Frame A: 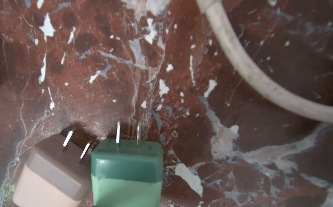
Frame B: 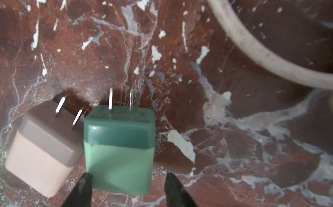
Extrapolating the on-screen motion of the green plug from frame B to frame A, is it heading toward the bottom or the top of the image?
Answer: the bottom
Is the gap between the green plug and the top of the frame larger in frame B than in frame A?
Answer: no
